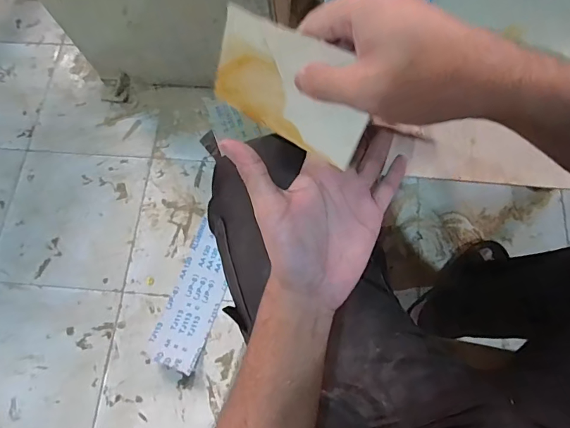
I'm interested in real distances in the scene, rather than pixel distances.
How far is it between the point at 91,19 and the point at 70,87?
0.889ft

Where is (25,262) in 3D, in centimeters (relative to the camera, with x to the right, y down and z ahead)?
(-54.5, 10.0, 92.8)

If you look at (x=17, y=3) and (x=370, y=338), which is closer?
(x=370, y=338)

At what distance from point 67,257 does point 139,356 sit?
0.264 metres

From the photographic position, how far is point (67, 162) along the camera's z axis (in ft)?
3.214

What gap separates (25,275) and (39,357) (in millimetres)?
170

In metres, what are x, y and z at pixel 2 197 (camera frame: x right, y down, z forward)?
(-0.622, -0.040, 0.968)

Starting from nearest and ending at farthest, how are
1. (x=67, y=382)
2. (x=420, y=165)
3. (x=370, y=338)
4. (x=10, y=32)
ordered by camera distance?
(x=420, y=165) < (x=370, y=338) < (x=67, y=382) < (x=10, y=32)

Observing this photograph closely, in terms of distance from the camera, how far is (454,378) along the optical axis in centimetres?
42.0

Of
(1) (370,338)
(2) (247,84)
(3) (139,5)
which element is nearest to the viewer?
(2) (247,84)

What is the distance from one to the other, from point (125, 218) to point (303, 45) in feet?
2.557

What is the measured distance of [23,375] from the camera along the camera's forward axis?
0.858 meters

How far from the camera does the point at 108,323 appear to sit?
86.8 cm

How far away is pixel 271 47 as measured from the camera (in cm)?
25.7

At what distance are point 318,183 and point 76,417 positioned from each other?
0.775 meters

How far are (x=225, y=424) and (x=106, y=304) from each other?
0.661 m

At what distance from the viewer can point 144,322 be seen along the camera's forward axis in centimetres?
85.9

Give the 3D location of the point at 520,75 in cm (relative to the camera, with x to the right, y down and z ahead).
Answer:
(10.5, -6.2, 18.1)

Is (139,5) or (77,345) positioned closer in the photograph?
(139,5)

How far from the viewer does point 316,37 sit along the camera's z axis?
238 millimetres

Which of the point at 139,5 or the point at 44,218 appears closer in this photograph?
the point at 139,5

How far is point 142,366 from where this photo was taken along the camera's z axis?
2.746 ft

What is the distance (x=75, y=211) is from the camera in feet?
3.114
